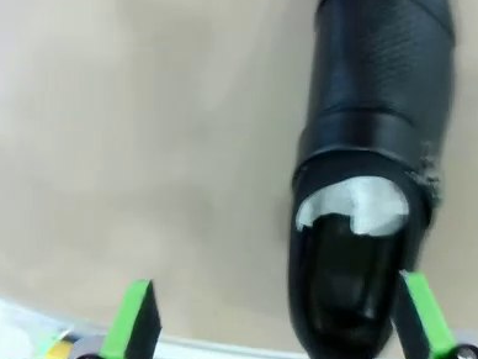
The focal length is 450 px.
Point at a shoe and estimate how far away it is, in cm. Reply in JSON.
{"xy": [365, 178], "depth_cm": 19.4}
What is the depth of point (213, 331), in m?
0.333
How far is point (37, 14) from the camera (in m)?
0.331
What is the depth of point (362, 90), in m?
0.213
